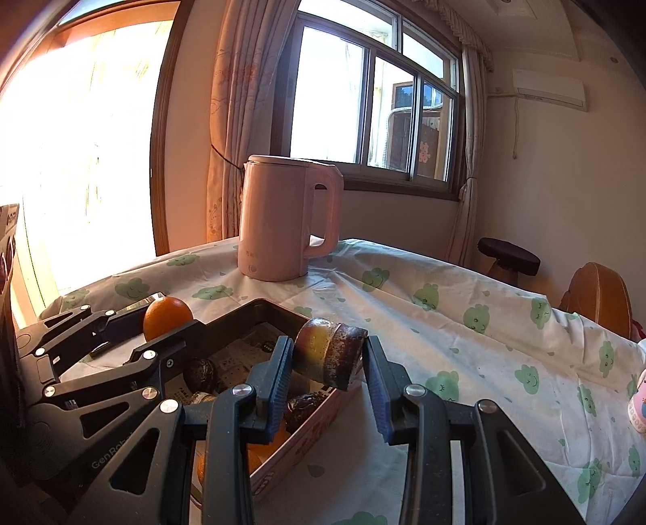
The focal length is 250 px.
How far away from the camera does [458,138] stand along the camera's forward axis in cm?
177.2

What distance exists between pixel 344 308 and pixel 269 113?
0.993 meters

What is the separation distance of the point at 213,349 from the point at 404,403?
238 millimetres

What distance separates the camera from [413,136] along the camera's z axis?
154.5 cm

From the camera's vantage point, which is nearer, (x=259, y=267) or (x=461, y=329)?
(x=461, y=329)

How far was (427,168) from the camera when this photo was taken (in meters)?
1.829

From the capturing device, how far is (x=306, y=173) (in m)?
0.376

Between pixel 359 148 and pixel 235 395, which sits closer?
pixel 235 395

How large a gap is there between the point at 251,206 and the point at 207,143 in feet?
2.302

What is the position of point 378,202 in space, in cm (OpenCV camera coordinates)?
(34.0, -48.7, 151.0)

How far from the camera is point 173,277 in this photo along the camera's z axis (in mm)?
376

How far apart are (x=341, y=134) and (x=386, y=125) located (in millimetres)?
402

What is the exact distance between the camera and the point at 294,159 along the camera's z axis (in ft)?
1.176

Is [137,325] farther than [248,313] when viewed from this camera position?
No

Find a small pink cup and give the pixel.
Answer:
[637, 407]

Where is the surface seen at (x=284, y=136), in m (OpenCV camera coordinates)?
(-0.197, -0.672, 1.025)

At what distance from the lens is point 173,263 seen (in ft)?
1.298

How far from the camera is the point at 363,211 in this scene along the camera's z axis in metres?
1.470
